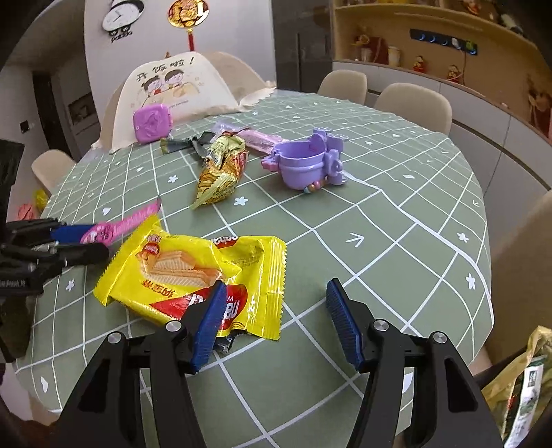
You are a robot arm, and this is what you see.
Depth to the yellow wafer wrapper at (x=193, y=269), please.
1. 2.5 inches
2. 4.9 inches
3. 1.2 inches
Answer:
2.
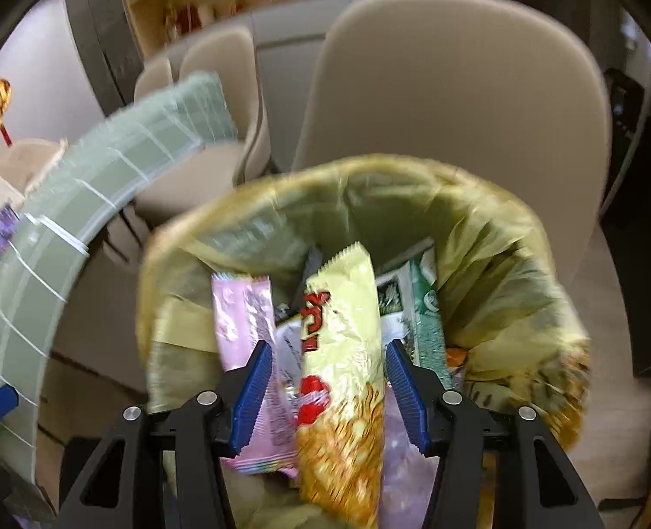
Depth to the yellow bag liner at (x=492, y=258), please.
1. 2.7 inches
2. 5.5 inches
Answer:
2.
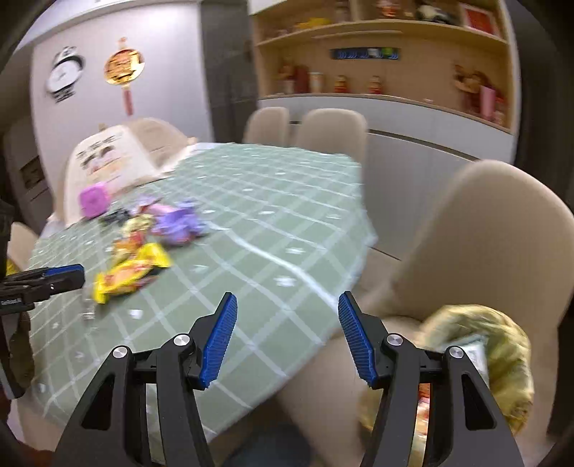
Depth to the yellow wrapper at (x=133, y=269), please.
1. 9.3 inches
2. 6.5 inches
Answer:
1.
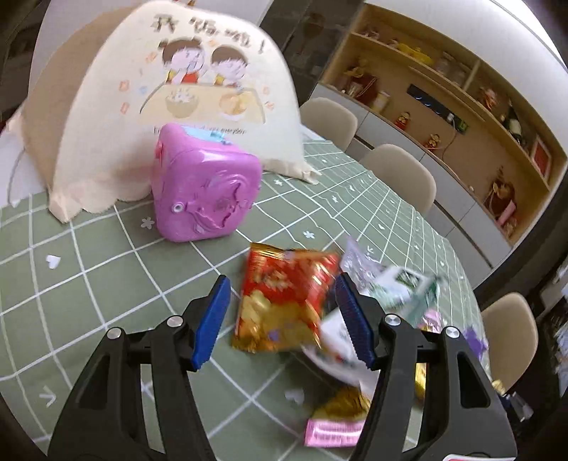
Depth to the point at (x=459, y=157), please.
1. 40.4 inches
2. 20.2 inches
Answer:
1.
